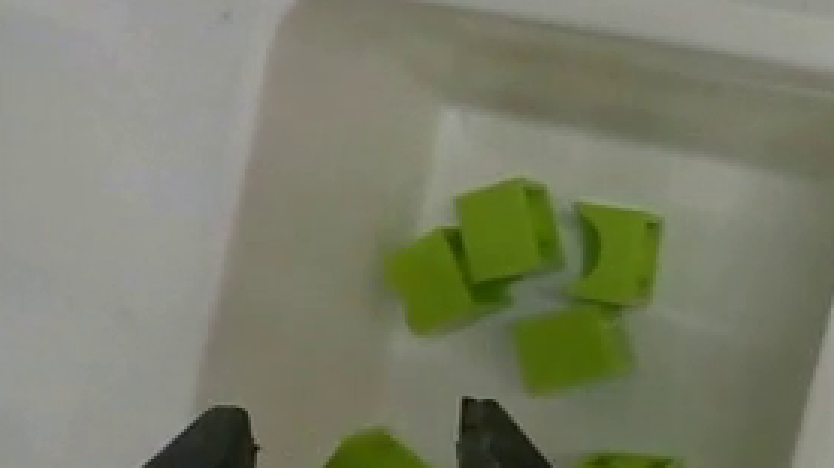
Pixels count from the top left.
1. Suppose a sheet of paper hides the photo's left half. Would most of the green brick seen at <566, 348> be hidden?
No.
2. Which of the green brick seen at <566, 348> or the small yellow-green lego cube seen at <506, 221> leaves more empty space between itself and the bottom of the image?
The small yellow-green lego cube.
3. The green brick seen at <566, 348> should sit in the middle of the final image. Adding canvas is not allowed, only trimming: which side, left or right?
Left.
